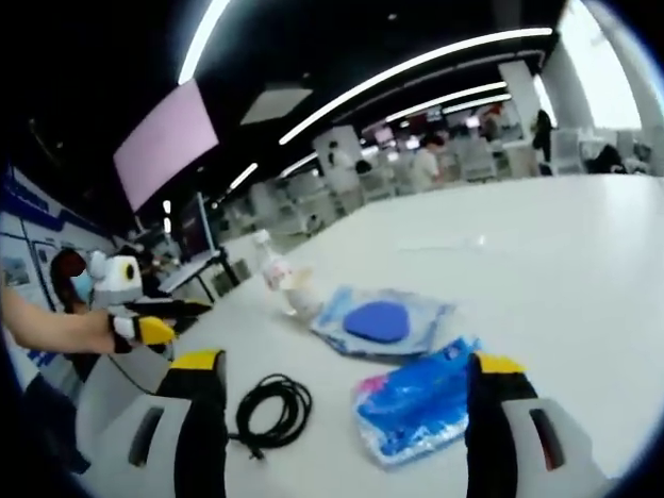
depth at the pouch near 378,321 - 30.4 centimetres
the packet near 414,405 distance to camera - 15.2 centimetres
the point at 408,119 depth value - 286.0 centimetres
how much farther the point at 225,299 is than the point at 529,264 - 46.6 centimetres
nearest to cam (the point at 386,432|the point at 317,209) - The point at 386,432
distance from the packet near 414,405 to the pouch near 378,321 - 15.6 centimetres
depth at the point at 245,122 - 308.2 centimetres
